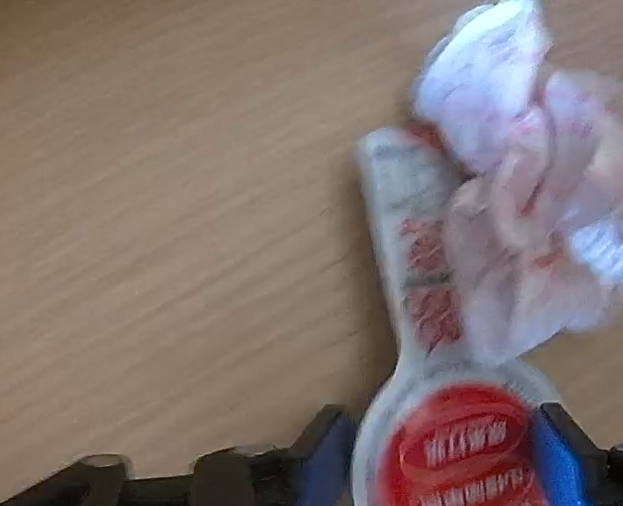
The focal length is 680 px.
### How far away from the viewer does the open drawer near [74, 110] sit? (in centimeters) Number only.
15.5

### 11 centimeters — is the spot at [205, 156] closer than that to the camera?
Nope

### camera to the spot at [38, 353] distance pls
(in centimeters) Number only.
15.2

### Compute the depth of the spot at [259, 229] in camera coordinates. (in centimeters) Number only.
15.7

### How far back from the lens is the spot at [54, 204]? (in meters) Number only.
0.154

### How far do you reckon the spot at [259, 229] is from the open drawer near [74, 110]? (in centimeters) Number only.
5.5

